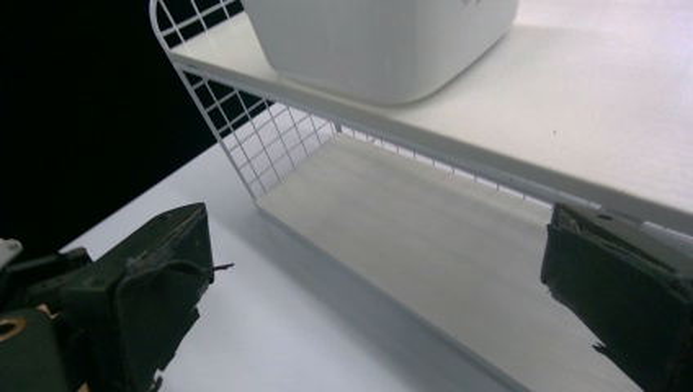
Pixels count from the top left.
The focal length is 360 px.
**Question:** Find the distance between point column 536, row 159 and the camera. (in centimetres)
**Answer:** That's 12.0 centimetres.

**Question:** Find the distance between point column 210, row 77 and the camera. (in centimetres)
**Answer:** That's 27.9 centimetres.

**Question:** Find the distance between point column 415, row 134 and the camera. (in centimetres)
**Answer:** That's 14.9 centimetres.

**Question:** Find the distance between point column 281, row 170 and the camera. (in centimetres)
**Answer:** That's 48.1 centimetres.

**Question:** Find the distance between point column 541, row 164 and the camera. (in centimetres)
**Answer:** That's 11.8 centimetres.

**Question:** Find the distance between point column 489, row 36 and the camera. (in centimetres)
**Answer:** That's 16.6 centimetres.

